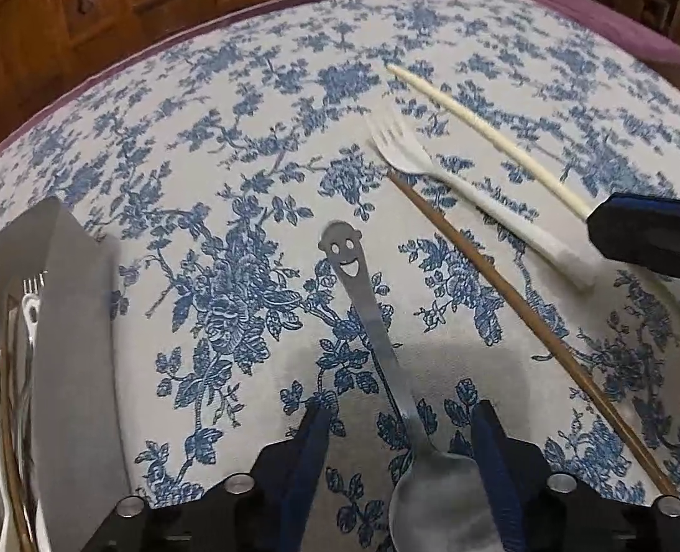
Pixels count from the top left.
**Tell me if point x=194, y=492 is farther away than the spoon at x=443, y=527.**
Yes

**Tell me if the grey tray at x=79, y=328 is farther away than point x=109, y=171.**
No

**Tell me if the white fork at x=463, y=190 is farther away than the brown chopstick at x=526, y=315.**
Yes

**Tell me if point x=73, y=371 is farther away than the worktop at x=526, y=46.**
No

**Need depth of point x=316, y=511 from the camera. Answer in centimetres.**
11.5 centimetres.

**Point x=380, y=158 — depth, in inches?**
I'd estimate 8.4 inches.

